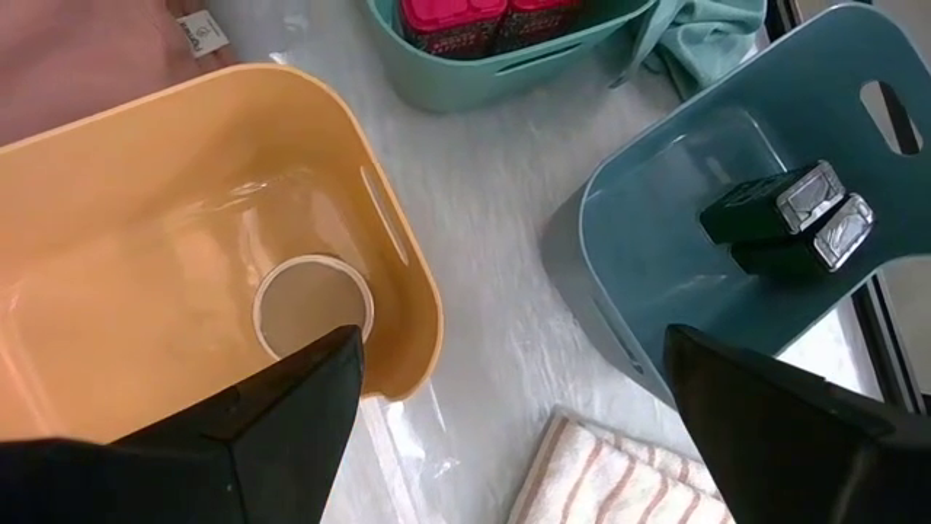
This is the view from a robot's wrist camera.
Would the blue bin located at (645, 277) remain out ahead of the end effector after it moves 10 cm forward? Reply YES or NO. YES
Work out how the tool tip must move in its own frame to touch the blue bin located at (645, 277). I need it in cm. 13.5 cm right, 9.3 cm down, 26.8 cm forward
